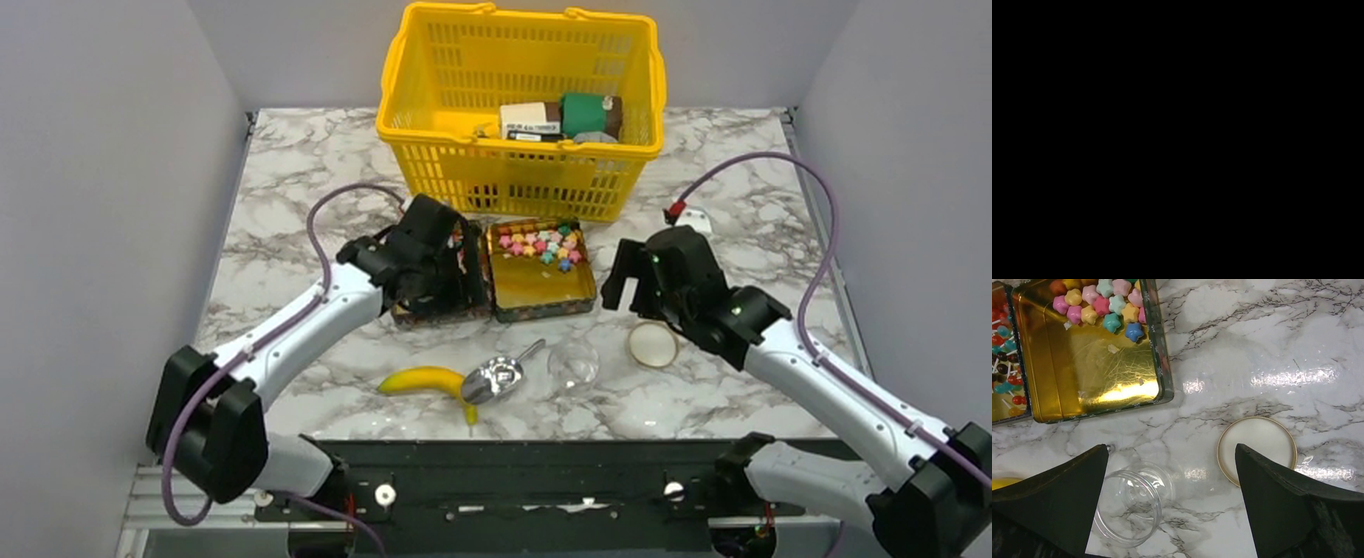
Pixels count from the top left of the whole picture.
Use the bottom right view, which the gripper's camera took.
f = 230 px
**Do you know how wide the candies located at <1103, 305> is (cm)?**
2.0 cm

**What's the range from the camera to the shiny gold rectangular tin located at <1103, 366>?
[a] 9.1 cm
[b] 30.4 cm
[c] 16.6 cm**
b

